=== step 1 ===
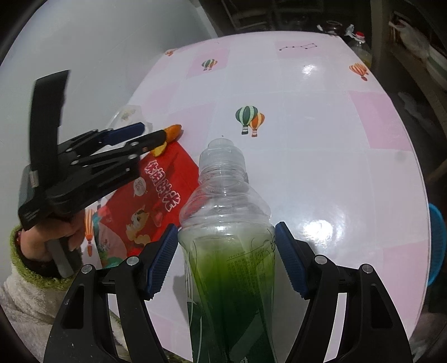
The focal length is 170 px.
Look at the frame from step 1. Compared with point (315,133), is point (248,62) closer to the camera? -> no
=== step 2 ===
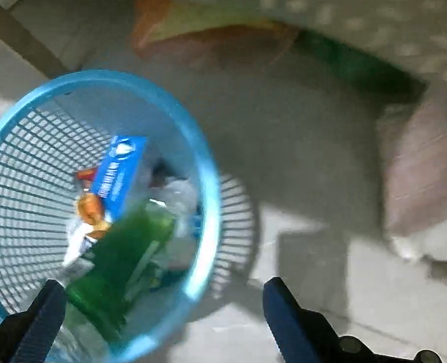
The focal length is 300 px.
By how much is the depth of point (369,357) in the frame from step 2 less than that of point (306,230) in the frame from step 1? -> 6.1 centimeters
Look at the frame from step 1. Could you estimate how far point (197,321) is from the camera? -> 8.3 centimeters
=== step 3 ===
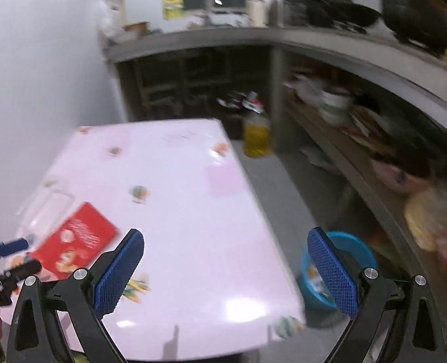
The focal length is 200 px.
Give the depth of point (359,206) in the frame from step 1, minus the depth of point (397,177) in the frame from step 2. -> -25.0 centimeters
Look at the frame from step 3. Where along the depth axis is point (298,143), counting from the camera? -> 116.1 centimeters
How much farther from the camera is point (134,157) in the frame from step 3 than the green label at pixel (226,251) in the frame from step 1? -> 34.2 centimeters
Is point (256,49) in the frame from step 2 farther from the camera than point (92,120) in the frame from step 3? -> no
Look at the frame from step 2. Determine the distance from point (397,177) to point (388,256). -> 11.7 centimeters
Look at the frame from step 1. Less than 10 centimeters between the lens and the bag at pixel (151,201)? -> no
